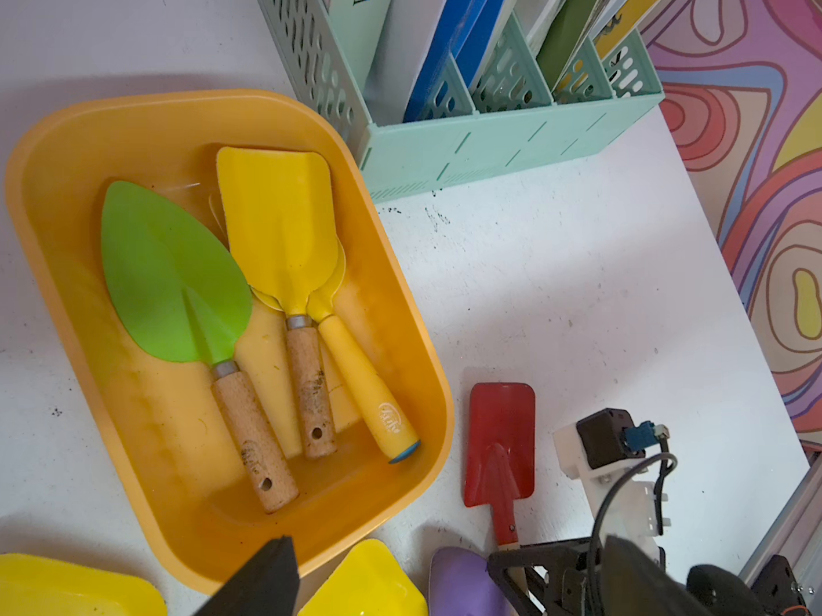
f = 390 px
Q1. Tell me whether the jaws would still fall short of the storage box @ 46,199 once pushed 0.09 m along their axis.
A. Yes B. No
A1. A

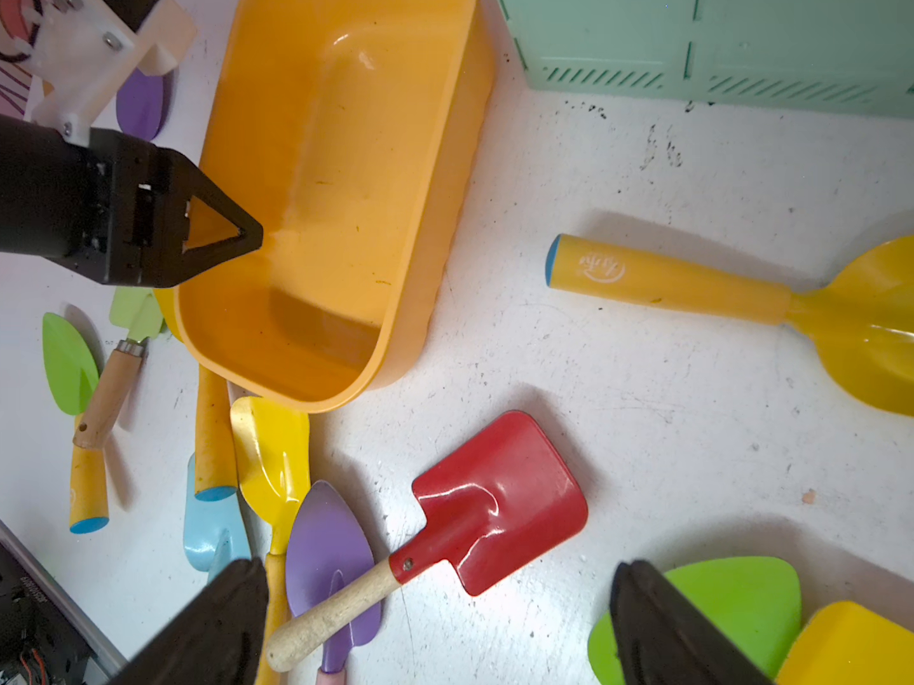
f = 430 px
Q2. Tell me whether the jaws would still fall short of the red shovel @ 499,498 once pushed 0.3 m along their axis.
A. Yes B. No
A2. B

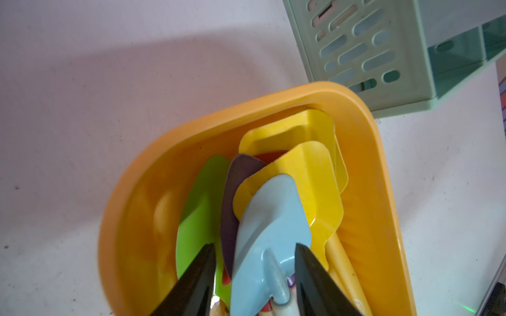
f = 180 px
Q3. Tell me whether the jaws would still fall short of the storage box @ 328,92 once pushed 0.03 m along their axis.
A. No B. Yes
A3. B

